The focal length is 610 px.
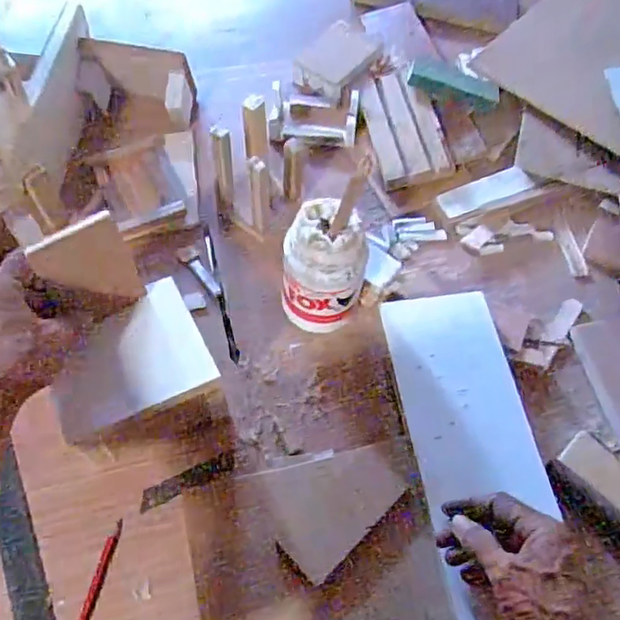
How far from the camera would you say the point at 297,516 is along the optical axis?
529 mm

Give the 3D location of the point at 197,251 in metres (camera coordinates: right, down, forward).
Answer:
(-0.123, -0.063, 0.665)

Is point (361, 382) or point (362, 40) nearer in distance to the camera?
point (361, 382)

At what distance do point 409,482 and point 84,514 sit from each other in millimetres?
282

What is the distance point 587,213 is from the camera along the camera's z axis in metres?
0.72

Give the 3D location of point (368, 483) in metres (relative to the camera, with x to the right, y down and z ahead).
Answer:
(0.051, 0.153, 0.538)

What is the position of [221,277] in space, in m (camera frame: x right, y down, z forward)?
(-0.095, -0.035, 0.657)

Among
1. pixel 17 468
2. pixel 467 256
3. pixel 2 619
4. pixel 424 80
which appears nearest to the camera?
pixel 2 619

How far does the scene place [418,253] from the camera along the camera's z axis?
2.258ft

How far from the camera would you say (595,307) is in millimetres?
662

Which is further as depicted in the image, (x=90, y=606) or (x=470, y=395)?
(x=470, y=395)

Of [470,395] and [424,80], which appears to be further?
[424,80]

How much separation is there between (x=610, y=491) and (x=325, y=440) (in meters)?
0.26

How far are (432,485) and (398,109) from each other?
0.47m

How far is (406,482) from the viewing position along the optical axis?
0.53 metres

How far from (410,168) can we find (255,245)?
205 mm

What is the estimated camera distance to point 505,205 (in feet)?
2.32

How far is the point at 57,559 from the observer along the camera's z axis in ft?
1.66

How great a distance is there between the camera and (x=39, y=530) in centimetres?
51.2

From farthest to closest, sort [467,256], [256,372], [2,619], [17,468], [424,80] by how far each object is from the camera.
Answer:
[424,80] > [467,256] > [256,372] > [17,468] > [2,619]

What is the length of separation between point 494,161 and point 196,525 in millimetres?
539

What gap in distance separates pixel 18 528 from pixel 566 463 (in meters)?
0.48

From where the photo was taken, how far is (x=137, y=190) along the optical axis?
0.69 metres
